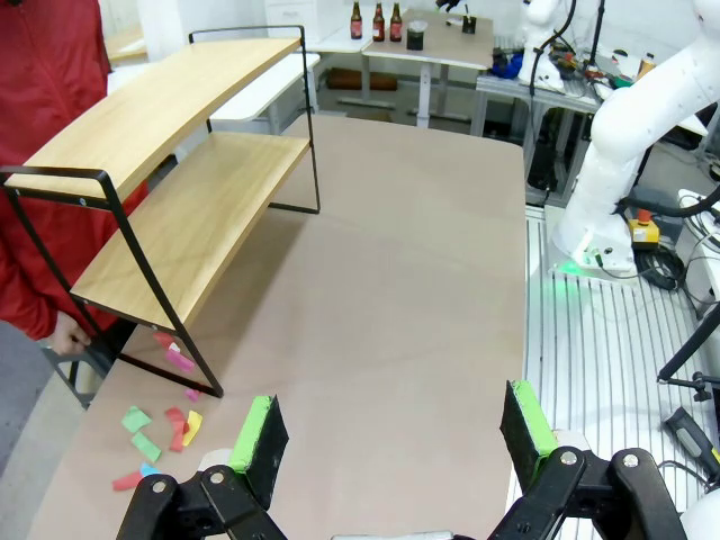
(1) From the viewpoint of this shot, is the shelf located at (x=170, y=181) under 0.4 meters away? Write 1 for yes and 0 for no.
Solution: 0
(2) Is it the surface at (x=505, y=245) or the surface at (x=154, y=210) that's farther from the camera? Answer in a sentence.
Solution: It would be the surface at (x=505, y=245).
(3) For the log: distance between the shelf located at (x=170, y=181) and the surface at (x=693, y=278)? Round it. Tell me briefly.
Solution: Somewhere around 1.16 meters.
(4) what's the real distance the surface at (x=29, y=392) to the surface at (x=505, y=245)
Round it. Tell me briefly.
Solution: ~1.97 meters
